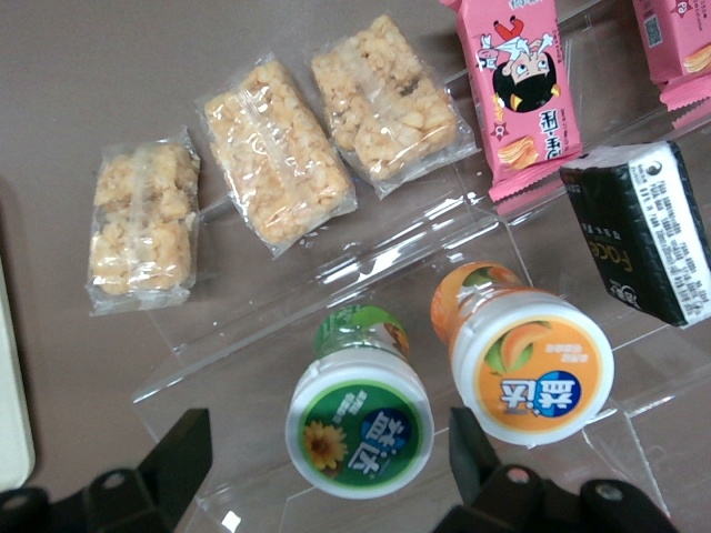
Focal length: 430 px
Q: Quick check: how far is the white round lid at x=358, y=430 from the black rectangular packet at x=647, y=233? In cm, please. A rough figure will do. Answer in JSON.
A: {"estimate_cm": 13}
Q: Does the white round lid at x=358, y=430 fall at a range of less than 20 cm from the camera? Answer in JSON.
A: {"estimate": true}
Q: Roughly how far is the point at x=578, y=212 from the point at x=94, y=47 in the actual scene? In cm, please. A rough figure will do. Answer in JSON.
A: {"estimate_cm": 33}
Q: From this vantage point, how far off is the black rectangular packet at x=647, y=233? In cm, please. A rough figure will do. Answer in JSON.
A: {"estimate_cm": 17}
Q: The point at x=578, y=212 is less than 50 cm from camera, true? Answer in JSON.
A: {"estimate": true}
Q: Pick the farther one: the point at x=499, y=363 or the point at x=412, y=506. Answer in JSON.
A: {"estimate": "point at x=412, y=506"}
